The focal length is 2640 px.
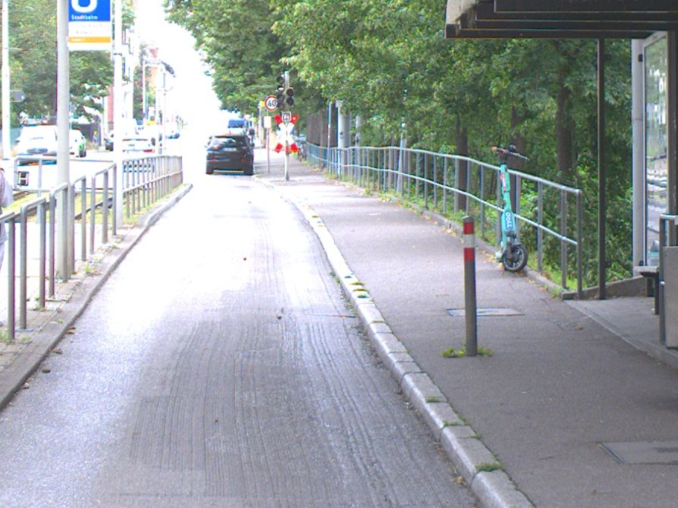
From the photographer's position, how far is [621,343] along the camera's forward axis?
61.1 feet

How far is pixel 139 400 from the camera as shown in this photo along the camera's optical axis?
1531cm

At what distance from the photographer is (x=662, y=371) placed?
16.6 meters

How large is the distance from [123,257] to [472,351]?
36.9 feet

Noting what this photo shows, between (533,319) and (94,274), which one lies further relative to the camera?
(94,274)

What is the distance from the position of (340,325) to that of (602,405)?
7.01 meters

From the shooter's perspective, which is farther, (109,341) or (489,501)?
(109,341)

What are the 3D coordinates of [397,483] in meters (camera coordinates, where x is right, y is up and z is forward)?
(0.26, -1.02, 11.90)

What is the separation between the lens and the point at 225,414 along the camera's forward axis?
14547 millimetres

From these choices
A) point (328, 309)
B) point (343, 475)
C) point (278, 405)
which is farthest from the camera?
point (328, 309)

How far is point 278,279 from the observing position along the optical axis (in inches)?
1028

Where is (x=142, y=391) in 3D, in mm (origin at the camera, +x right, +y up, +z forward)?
(-1180, -821, 15836)

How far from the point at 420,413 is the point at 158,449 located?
8.37 ft

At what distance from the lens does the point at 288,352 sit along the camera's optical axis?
1860 cm

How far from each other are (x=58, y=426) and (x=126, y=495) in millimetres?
3015

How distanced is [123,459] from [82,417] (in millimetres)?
1879

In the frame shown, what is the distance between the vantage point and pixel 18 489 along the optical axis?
11.5m

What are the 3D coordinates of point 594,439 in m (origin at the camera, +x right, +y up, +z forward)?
(1.24, -0.90, 12.94)

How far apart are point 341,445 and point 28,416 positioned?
201 centimetres

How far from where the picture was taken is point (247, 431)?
13.7m

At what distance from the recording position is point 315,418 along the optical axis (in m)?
14.6

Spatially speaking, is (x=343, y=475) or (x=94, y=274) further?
(x=94, y=274)

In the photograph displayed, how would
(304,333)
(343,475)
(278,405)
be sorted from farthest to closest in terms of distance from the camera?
(304,333), (278,405), (343,475)
